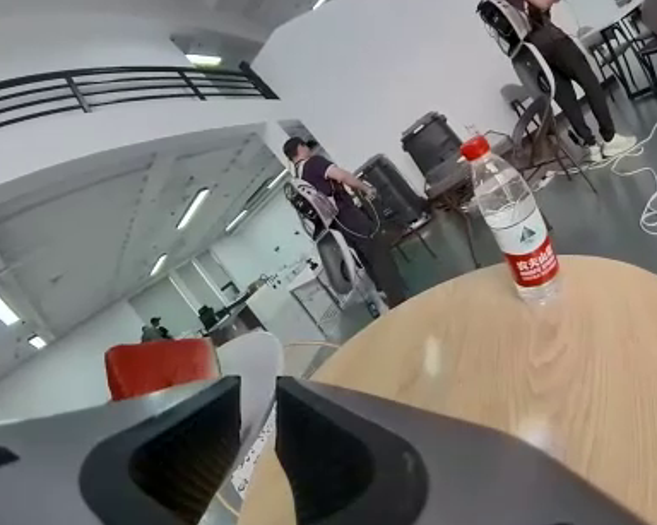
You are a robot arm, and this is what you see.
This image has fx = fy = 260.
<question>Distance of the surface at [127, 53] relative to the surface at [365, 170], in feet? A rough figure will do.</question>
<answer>11 feet.</answer>
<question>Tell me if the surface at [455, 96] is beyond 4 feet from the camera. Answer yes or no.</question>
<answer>Yes.</answer>
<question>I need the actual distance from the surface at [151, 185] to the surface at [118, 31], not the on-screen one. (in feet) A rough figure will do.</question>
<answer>8 feet.</answer>
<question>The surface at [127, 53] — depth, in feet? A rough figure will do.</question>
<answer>7 feet.</answer>
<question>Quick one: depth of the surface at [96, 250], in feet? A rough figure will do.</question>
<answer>9 feet.</answer>
